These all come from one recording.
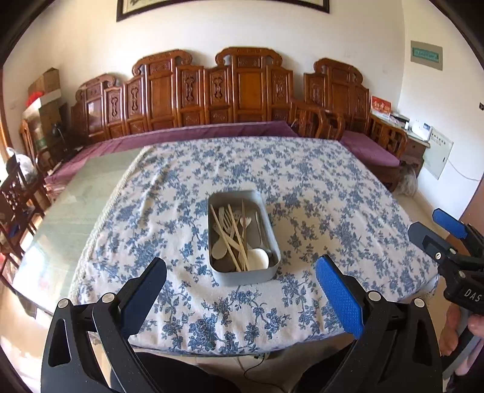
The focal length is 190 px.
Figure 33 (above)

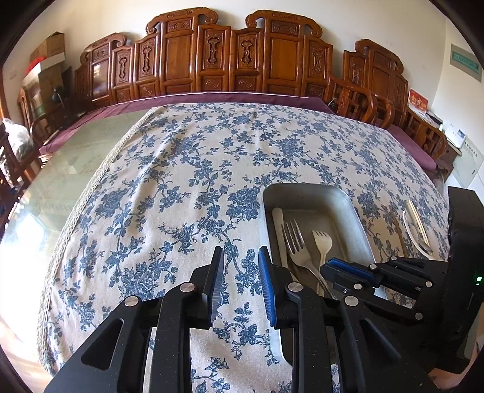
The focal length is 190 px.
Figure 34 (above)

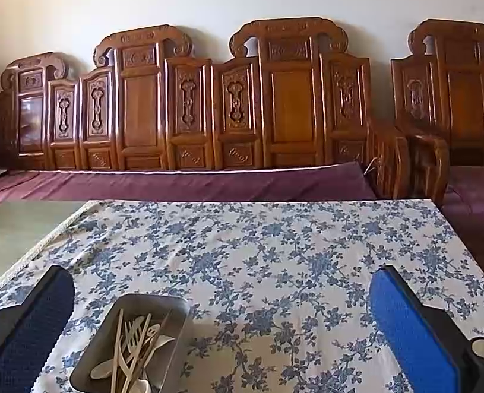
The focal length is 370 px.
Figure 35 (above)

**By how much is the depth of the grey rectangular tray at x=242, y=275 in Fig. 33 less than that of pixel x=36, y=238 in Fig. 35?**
551 millimeters.

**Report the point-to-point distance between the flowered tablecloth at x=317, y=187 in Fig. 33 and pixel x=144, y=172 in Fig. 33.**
609 millimeters.

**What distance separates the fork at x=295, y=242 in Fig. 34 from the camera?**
226 millimeters.

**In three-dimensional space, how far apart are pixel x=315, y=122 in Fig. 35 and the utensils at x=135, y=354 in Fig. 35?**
1290 millimeters.

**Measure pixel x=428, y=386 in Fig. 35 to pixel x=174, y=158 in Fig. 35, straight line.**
1659 millimeters.

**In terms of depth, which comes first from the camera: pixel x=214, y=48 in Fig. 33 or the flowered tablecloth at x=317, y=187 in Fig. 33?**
The flowered tablecloth at x=317, y=187 in Fig. 33.

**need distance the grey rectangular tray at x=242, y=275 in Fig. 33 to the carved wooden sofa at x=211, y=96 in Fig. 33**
1386 millimeters.

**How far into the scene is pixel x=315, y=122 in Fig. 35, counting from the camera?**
1541 millimeters.

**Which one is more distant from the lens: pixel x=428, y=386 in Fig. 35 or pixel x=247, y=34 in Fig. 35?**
Pixel x=247, y=34 in Fig. 35.

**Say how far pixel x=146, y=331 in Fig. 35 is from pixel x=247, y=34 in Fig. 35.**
1371 millimeters.

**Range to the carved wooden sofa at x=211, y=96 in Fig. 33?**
1260 millimeters.

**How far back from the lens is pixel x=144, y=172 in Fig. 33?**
616 millimeters.

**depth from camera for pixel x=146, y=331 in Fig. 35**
520 millimeters.

